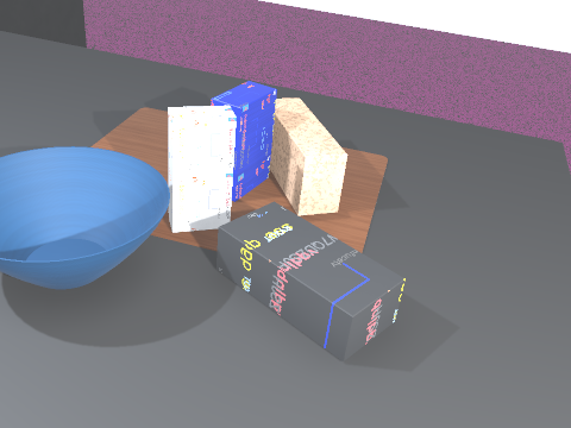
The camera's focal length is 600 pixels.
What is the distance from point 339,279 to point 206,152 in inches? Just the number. 7.1
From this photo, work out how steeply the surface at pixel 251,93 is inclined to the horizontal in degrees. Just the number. 1
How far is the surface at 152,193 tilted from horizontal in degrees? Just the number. 57
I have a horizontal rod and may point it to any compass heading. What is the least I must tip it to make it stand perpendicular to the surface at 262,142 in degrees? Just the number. 0
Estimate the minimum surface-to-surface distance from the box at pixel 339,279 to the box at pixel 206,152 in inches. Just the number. 1.7
